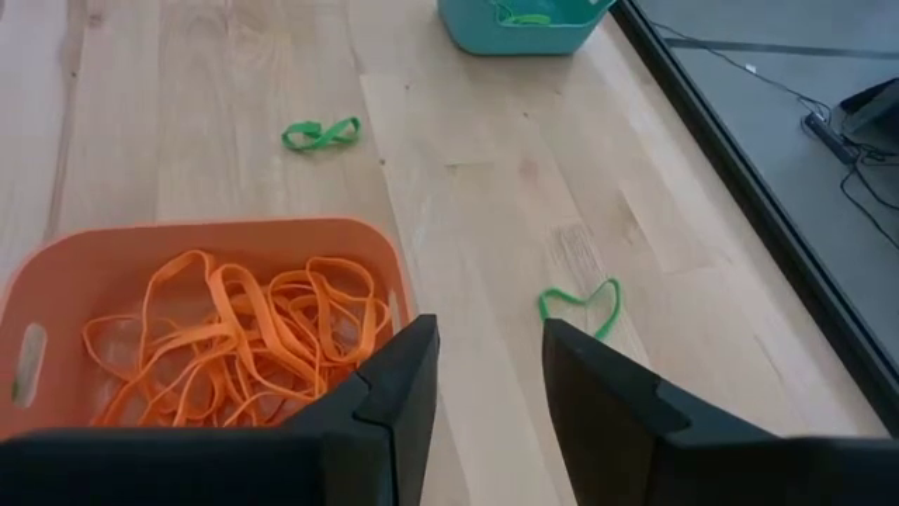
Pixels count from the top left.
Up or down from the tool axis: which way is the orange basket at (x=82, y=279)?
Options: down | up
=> down
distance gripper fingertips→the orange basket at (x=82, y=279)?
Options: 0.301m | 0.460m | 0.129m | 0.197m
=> 0.197m
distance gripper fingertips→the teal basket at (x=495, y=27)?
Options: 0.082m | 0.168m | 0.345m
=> 0.345m
